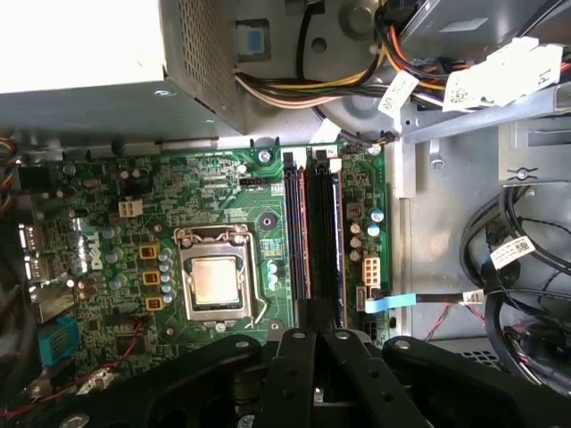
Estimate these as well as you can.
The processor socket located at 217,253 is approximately 48 millimeters in width.
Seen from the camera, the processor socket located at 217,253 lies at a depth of 237 millimeters.
